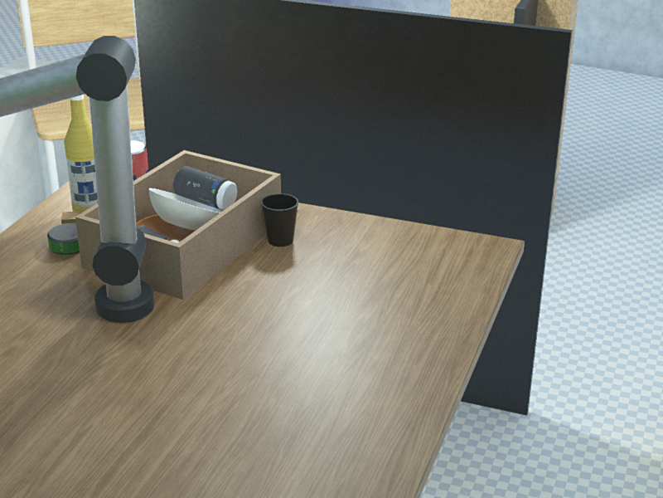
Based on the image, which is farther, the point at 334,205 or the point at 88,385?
the point at 334,205

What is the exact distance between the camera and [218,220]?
2.245 m

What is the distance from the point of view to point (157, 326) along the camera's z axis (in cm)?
211.5

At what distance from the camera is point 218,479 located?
173.5 centimetres

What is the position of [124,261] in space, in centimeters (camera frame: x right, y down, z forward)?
(-38.8, 2.3, 206.6)

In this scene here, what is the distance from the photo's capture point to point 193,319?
2.136 meters

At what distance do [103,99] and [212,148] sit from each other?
1067mm

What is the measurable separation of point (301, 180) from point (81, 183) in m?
0.680

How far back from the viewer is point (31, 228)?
2.458 metres

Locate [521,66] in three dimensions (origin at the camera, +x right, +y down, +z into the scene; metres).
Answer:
(0.444, -0.425, 2.573)

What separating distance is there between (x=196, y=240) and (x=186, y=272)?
6.7 cm

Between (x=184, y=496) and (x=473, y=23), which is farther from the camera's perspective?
(x=473, y=23)

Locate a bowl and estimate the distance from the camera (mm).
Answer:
(181, 210), 2261 mm

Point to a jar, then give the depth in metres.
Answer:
(205, 187), 2.344 metres

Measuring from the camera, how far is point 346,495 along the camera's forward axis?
1.705 meters

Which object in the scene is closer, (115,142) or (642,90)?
(115,142)

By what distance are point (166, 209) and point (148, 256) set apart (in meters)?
0.126

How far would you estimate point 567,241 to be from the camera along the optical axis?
12.765 feet

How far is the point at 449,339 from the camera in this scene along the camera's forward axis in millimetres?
2083
